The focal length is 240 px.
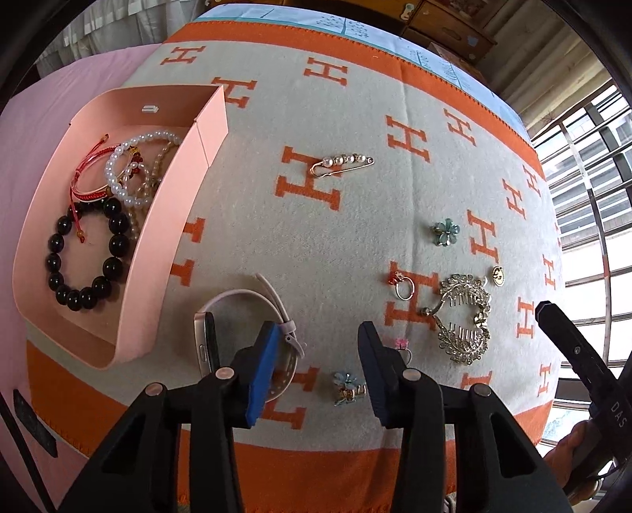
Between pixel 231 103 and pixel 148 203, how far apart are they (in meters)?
0.113

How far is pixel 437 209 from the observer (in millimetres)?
187

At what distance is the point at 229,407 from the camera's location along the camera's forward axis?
0.063 m

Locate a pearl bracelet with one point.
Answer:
[130,166]

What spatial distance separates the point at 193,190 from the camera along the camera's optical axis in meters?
0.140

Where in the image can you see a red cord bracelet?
[89, 174]

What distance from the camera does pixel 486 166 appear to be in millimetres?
222

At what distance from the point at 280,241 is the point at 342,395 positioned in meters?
0.105

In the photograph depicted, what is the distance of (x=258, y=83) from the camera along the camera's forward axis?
17.7cm

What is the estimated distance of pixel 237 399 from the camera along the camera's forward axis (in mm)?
67

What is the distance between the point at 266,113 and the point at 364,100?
0.100 m

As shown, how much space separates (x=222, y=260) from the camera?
14.4 centimetres

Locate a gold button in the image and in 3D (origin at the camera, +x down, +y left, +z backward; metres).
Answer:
(499, 275), at (0.008, -0.179, -0.187)

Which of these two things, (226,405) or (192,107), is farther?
(192,107)

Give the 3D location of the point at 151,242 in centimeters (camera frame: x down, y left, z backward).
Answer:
(-1.3, 8.3, -10.3)

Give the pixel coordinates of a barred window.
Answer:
[593, 197]

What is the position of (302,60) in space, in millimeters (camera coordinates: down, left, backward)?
(-229, 13, -195)

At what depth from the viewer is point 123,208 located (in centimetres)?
12.9

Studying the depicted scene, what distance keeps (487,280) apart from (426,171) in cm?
11.7

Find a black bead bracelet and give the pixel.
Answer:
(85, 257)

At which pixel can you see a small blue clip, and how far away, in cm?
[348, 389], 13.6 cm

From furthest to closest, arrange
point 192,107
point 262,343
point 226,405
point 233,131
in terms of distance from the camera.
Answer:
point 233,131 > point 192,107 > point 262,343 > point 226,405

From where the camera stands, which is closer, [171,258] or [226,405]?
[226,405]
